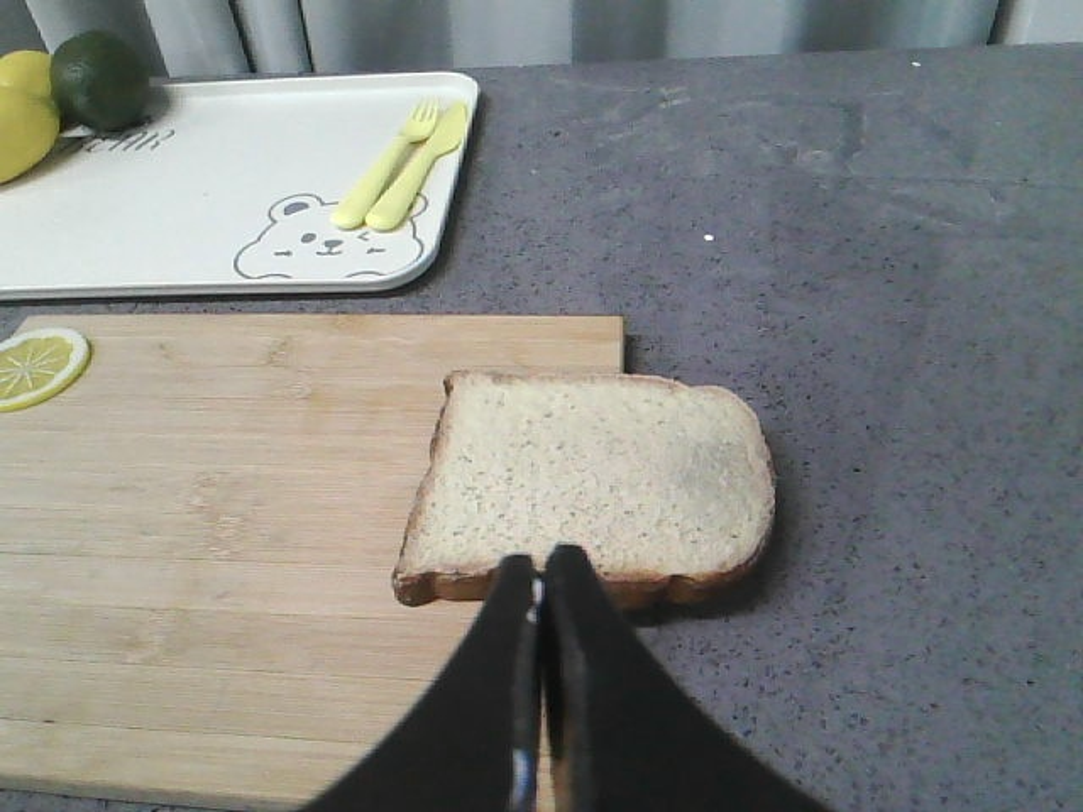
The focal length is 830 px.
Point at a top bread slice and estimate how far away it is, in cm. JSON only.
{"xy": [640, 469], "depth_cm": 32.8}
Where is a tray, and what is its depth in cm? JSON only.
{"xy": [208, 198], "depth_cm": 56.0}
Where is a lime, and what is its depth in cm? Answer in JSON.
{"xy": [98, 76], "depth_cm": 60.1}
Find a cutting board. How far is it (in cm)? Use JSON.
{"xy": [208, 641], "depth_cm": 30.8}
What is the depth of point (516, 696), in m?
0.078
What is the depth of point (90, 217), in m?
0.552
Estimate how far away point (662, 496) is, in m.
0.318
